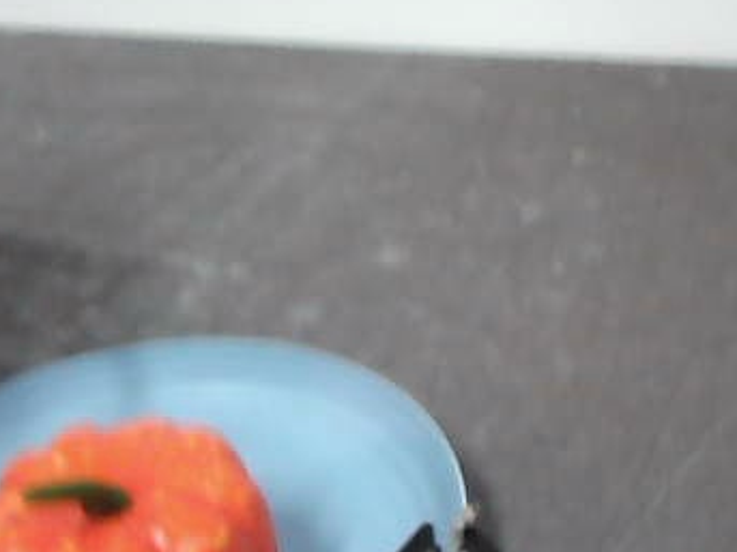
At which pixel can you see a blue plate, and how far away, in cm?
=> (334, 441), 35.2 cm
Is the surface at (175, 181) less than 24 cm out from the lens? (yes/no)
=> no
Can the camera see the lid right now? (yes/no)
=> no
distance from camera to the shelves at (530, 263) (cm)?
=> not in the image
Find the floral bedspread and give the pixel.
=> not visible
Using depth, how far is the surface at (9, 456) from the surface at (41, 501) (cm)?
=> 12.1 cm
